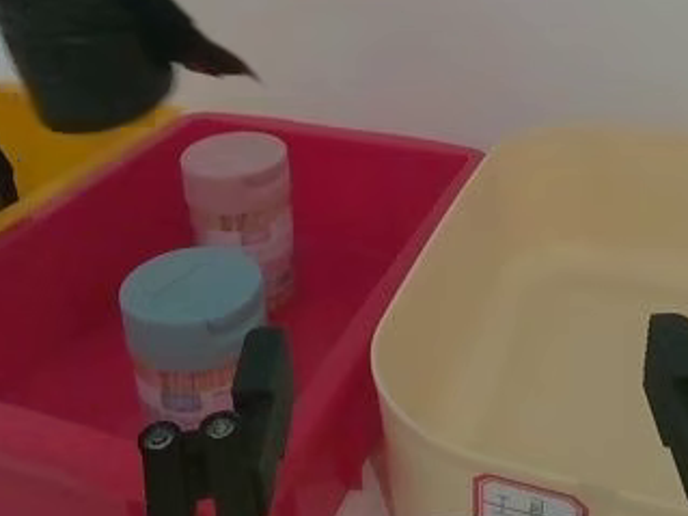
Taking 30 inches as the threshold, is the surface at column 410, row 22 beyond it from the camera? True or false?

False.

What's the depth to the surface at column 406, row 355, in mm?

316 millimetres.

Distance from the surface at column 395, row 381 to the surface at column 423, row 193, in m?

0.154 metres.

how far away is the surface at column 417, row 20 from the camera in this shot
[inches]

19.2 inches.

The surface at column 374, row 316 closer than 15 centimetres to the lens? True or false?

False.

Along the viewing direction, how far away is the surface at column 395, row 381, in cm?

30.5 centimetres.

